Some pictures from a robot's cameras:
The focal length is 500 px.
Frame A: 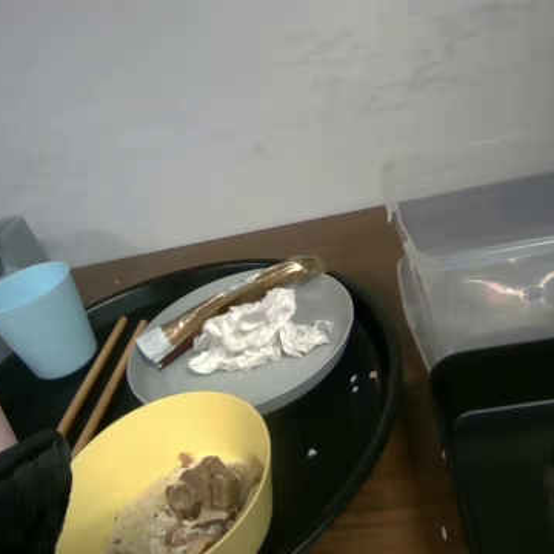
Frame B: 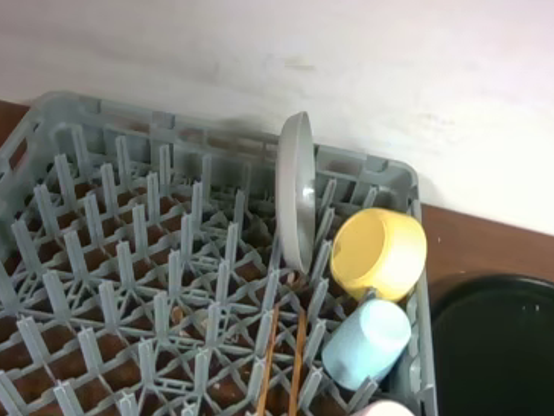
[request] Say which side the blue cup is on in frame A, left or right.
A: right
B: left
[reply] B
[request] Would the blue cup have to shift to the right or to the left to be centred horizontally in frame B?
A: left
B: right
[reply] A
